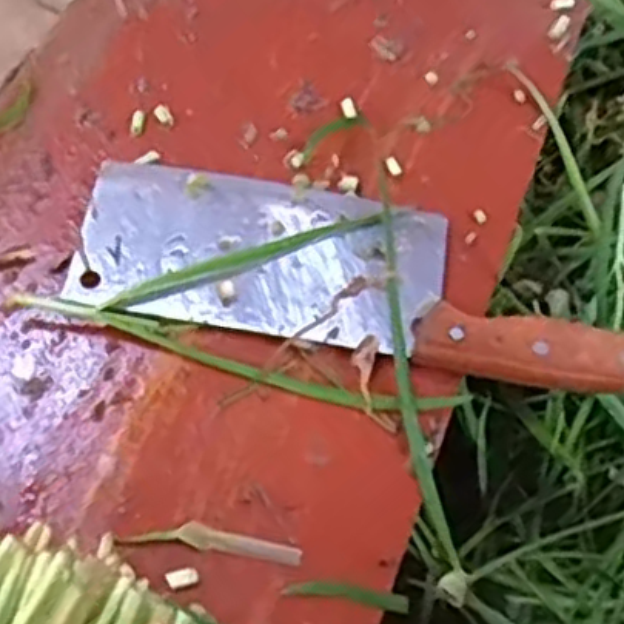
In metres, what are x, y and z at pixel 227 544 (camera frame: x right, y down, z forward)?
(-0.035, 0.096, 0.393)

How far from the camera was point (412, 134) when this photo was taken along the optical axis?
49.1 centimetres

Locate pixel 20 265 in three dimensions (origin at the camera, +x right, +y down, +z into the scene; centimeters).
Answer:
(-13.7, -2.2, 44.4)

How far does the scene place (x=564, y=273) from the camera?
1.905ft

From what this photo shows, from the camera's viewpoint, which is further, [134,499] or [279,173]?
[279,173]

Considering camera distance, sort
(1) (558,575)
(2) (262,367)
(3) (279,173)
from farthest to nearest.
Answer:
(1) (558,575), (3) (279,173), (2) (262,367)

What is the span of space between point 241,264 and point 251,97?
4.09 inches

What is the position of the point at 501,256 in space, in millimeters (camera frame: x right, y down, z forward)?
(96, -28, 470)

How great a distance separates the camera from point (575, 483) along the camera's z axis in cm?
52.1

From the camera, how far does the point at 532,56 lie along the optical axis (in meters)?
0.528

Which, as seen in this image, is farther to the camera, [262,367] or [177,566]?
[262,367]

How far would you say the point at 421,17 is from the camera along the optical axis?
0.527 metres

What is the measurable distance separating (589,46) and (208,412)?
0.444 metres

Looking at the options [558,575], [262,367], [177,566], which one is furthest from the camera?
[558,575]

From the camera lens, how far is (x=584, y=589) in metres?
0.514

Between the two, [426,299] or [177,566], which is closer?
[177,566]

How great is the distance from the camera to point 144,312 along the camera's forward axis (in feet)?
1.413

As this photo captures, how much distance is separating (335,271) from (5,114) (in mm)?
198

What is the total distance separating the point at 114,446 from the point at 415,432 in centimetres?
13.2

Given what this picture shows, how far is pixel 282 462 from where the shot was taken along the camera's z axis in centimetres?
41.1

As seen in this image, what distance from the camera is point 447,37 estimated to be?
52.4cm

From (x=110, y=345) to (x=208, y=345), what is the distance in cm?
4.4

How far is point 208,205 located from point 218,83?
3.22 inches
